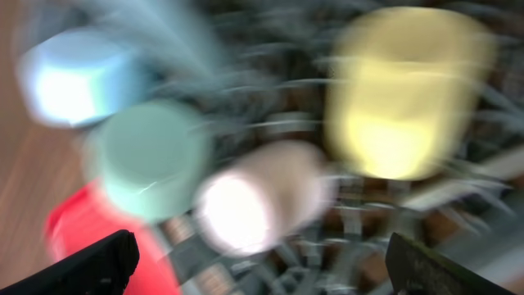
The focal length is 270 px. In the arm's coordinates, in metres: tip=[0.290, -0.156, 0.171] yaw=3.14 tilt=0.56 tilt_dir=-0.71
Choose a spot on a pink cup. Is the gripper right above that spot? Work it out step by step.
Pink cup: pixel (262, 201)
Going straight down, the gripper lands at: (338, 171)
Offset right in the image ~ -0.028 m
Offset up in the image ~ -0.004 m
Image right, in the arm's axes = (cos(yaw), sin(yaw)) = (cos(3.14), sin(3.14)) = (-1.000, 0.002)
Image up, in the arm's axes = (-sin(yaw), cos(yaw)) = (-0.002, -1.000)
Move = offset right * image right + offset up * image up = -0.028 * (-1.000, 0.002) + (-0.004) * (-0.002, -1.000) = (0.028, 0.004) m
Goal = tip + move = (0.290, -0.156) + (0.028, 0.004) = (0.318, -0.152) m
Length of the move = sqrt(0.028**2 + 0.004**2) = 0.028 m
Lined up (within 0.02 m)? 0.028 >= 0.02, so no
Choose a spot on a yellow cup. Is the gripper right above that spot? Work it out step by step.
Yellow cup: pixel (402, 90)
Going straight down, the gripper lands at: (338, 171)
Offset right in the image ~ 0.048 m
Offset up in the image ~ 0.065 m
Image right, in the arm's axes = (cos(yaw), sin(yaw)) = (cos(3.14), sin(3.14)) = (-1.000, 0.002)
Image up, in the arm's axes = (-sin(yaw), cos(yaw)) = (-0.002, -1.000)
Move = offset right * image right + offset up * image up = 0.048 * (-1.000, 0.002) + 0.065 * (-0.002, -1.000) = (-0.048, -0.065) m
Goal = tip + move = (0.290, -0.156) + (-0.048, -0.065) = (0.242, -0.221) m
Length of the move = sqrt((-0.048)**2 + (-0.065)**2) = 0.081 m
Lined up (within 0.02 m)? 0.081 >= 0.02, so no
